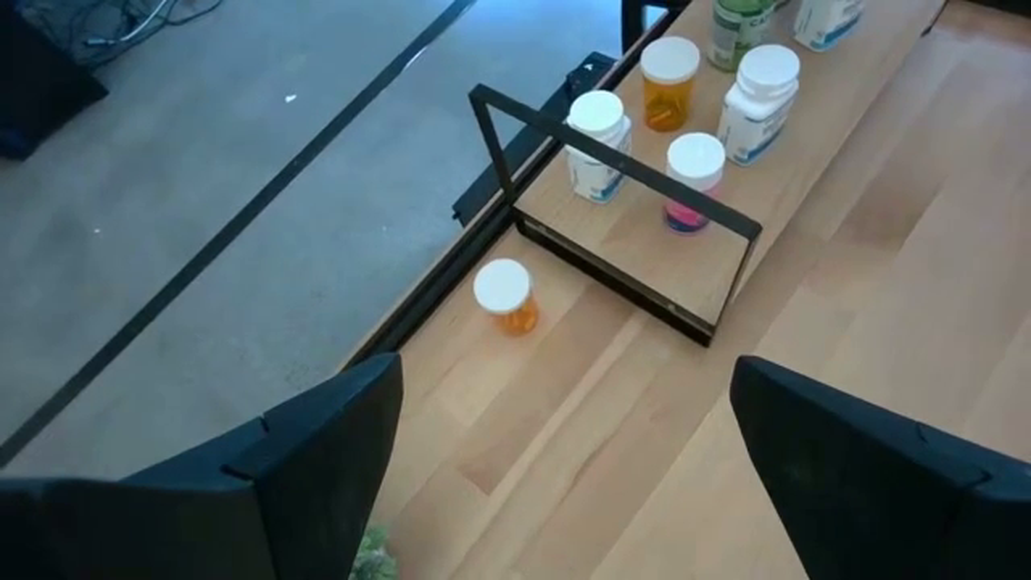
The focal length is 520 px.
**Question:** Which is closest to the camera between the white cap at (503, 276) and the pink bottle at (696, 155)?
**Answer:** The pink bottle.

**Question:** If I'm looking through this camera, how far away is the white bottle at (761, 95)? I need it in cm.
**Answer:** 37.2 cm.

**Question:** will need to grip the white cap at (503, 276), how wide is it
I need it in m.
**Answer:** 0.044 m.

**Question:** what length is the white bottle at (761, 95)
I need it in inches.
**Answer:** 3.5 in.

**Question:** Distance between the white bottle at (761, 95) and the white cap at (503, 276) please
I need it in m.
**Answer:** 0.229 m.

